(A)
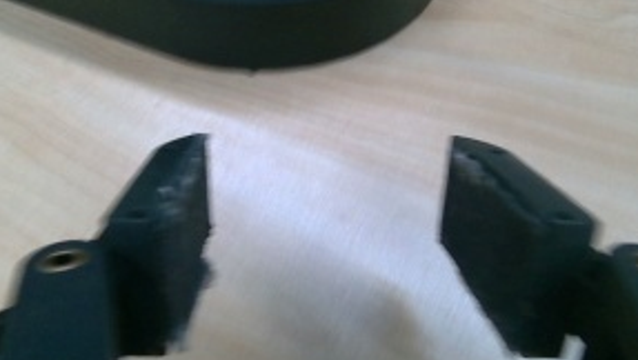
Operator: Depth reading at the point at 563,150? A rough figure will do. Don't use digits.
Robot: one hundred fifty-two millimetres
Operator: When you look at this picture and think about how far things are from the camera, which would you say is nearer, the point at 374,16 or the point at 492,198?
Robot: the point at 492,198
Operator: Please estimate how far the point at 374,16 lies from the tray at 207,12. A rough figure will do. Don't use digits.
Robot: fifty-four millimetres
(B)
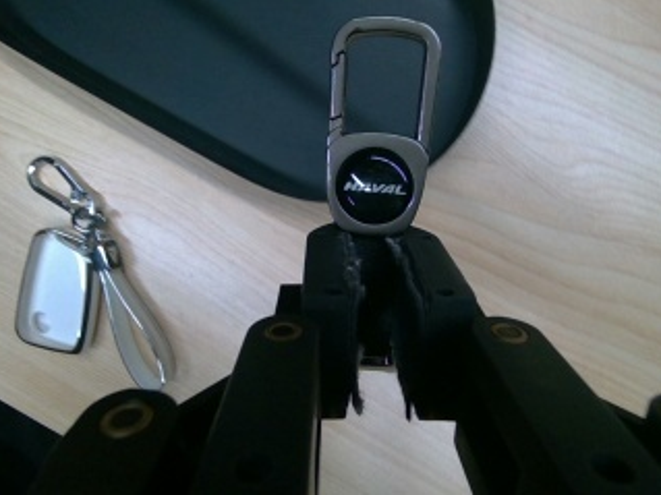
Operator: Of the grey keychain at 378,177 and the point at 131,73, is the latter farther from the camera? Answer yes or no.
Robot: yes
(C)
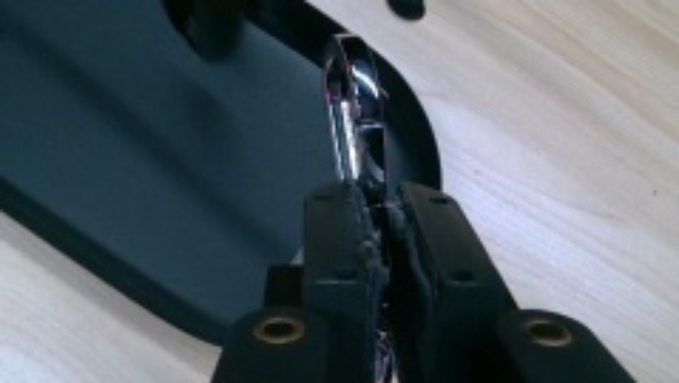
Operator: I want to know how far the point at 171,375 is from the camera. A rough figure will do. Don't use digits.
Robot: two hundred eighty-three millimetres
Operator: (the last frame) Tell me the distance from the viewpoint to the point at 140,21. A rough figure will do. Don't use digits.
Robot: three hundred eleven millimetres
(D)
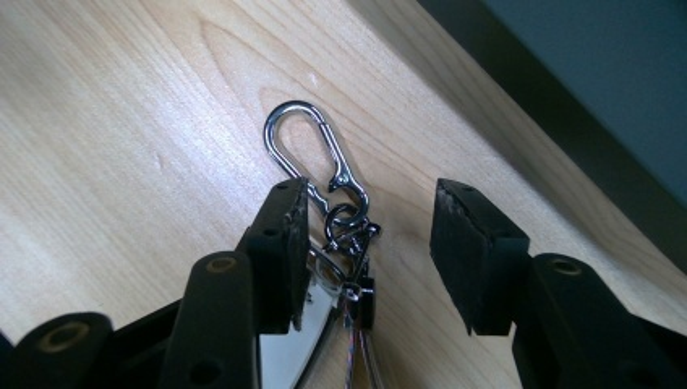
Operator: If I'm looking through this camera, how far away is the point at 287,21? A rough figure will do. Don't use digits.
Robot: one hundred eighteen millimetres
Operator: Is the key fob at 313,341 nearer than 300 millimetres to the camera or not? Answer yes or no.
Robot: yes
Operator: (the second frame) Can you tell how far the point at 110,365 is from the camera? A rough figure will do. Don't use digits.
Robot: two hundred sixty-eight millimetres
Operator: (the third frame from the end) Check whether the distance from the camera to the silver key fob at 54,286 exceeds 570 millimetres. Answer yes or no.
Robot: no
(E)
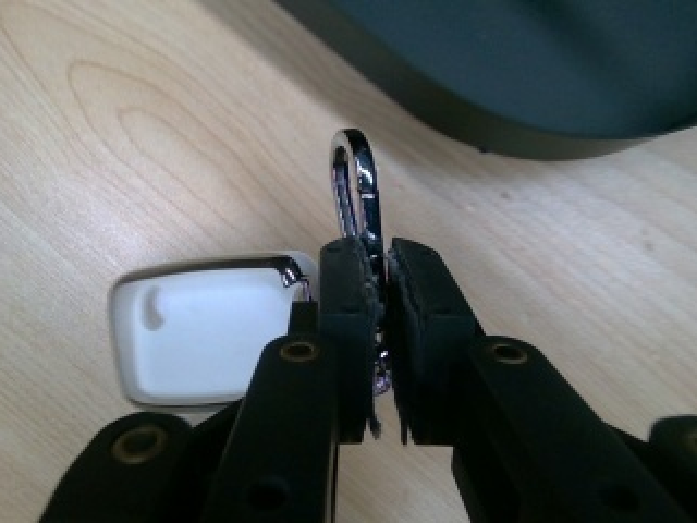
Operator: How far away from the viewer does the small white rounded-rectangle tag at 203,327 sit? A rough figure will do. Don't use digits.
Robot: one hundred forty-seven millimetres
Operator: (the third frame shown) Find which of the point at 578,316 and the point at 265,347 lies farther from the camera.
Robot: the point at 578,316
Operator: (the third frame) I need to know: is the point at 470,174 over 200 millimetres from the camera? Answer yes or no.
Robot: yes
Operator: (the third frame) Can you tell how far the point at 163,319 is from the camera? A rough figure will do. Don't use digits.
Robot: two hundred seventy-six millimetres
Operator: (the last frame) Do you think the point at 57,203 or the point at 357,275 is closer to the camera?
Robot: the point at 357,275
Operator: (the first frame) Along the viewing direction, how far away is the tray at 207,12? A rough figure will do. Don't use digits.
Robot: one hundred forty-one millimetres
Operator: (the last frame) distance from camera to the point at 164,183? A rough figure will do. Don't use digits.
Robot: one hundred forty-nine millimetres
